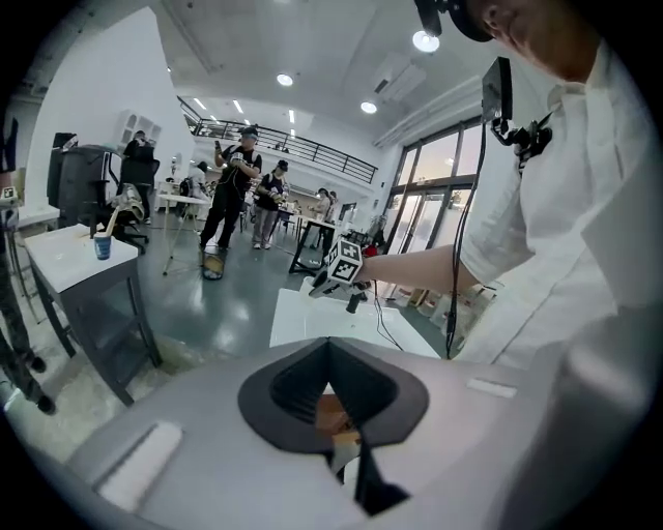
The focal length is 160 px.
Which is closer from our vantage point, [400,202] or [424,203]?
[424,203]

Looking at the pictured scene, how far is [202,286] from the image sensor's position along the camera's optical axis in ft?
3.62

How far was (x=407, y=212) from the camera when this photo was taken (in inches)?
162.78

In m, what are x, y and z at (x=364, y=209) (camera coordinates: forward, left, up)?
(6.003, -1.345, 2.188)

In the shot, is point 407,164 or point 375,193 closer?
point 407,164

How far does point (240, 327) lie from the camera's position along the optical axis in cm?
91.1

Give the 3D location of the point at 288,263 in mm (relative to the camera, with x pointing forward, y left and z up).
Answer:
(2322, 637, 9)

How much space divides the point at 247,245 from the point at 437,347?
10.024 feet

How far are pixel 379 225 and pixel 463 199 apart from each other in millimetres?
2538

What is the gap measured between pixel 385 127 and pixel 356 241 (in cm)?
473.5

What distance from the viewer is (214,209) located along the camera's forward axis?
1.53 m

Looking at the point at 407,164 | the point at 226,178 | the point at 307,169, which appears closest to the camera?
the point at 226,178

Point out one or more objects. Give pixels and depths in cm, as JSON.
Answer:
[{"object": "sink counter", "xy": [311, 322], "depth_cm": 51.2}]

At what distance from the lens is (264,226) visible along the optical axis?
2527 mm

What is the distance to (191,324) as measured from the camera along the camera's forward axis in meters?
0.74

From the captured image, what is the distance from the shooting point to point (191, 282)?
1085mm

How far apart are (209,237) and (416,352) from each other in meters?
2.27

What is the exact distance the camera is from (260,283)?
5.006 ft
